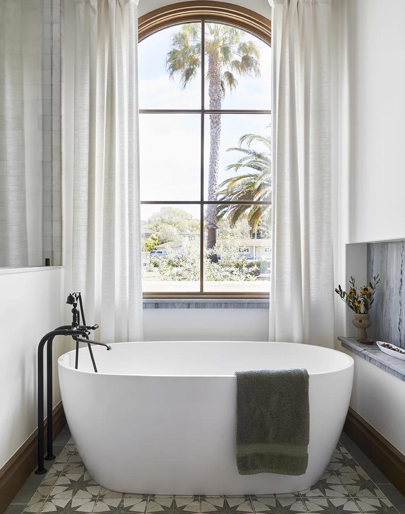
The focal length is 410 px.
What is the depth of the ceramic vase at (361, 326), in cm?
257.4
